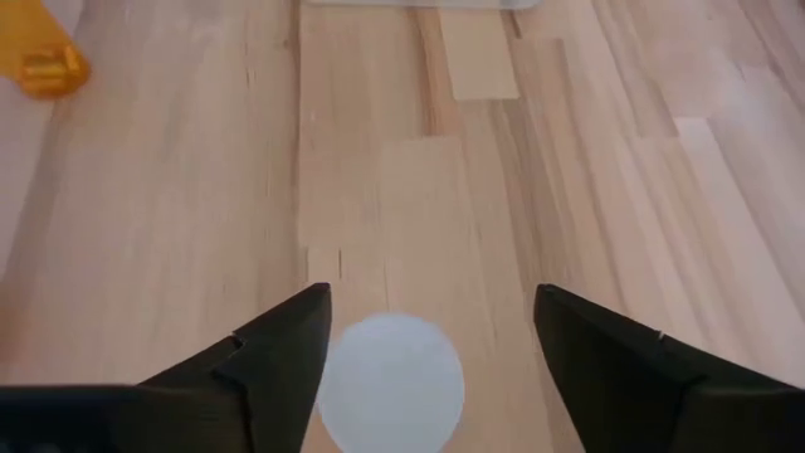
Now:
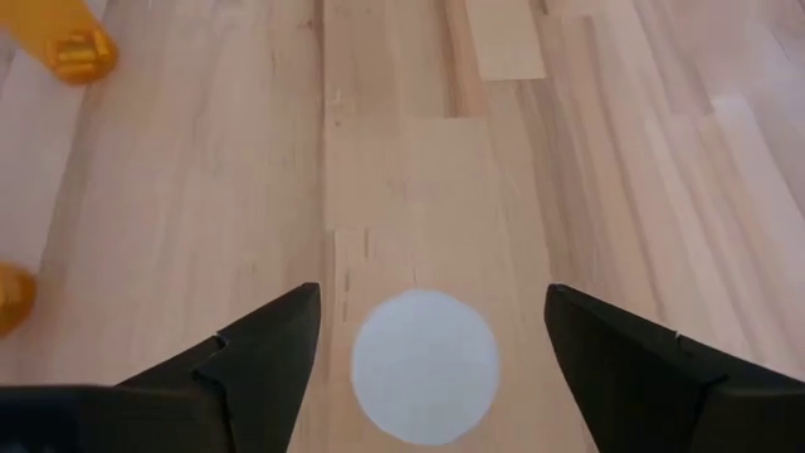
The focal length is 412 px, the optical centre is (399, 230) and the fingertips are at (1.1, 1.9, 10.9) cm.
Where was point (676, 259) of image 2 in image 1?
[643, 278]
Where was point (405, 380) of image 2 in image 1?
[373, 400]
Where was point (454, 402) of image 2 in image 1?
[421, 420]
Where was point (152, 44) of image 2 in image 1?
[126, 59]
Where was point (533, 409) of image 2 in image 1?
[505, 422]
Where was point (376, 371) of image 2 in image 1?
[344, 392]
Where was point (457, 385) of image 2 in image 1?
[424, 404]
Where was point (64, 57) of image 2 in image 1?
[32, 71]
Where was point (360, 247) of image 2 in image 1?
[334, 267]
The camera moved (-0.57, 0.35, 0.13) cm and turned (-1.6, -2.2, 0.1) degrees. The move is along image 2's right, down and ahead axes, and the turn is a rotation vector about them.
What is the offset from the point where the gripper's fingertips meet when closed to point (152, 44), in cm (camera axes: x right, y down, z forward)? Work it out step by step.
Same point in image 1: (126, 59)
Lens distortion: small
Without the rotation = (126, 59) rotated by (1.6, 2.2, -0.1) degrees = (145, 50)
Parallax in x = 145 − 152 = -7 px, too small to triangulate
Depth by eye ≈ 24.8 cm
Right of the camera ≈ -15.0 cm
Down from the camera ≈ -11.3 cm
From the fingertips = (right, down, depth) − fingertips = (-15.0, -11.3, 24.8) − (1.1, 1.9, 10.9) = (-16.1, -13.2, 13.9) cm
If I closed now, would that point be between the fingertips? no
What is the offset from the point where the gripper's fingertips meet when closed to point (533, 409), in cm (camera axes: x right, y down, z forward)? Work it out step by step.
Same point in image 1: (505, 422)
Lens distortion: small, but the parallax is too slight for a reliable depth
Depth by eye ≈ 17.8 cm
Right of the camera = (x − centre x) × depth / focal length = (533 − 399) × 17.8 / 412 = 5.8 cm
Down from the camera = (y − centre y) × depth / focal length = (409 − 230) × 17.8 / 412 = 7.7 cm
From the fingertips = (right, down, depth) − fingertips = (5.8, 7.7, 17.8) − (1.1, 1.9, 10.9) = (4.7, 5.8, 6.9) cm
If I closed now, would that point be between the fingertips? no
